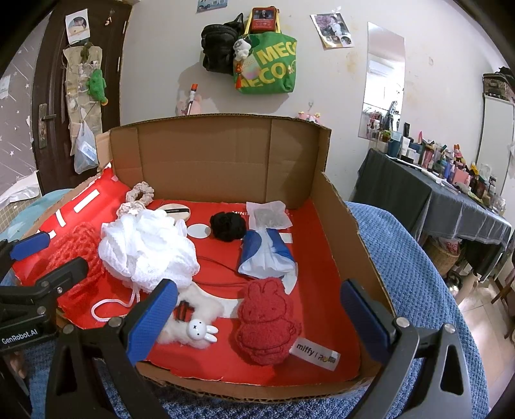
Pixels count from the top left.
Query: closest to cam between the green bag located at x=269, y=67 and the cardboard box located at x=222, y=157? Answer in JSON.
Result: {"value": "cardboard box"}
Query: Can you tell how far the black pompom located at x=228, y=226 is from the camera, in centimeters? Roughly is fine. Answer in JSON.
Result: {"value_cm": 23}
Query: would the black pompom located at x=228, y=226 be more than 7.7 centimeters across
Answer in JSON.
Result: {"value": false}
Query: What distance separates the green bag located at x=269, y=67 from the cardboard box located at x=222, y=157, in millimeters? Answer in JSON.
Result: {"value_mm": 871}
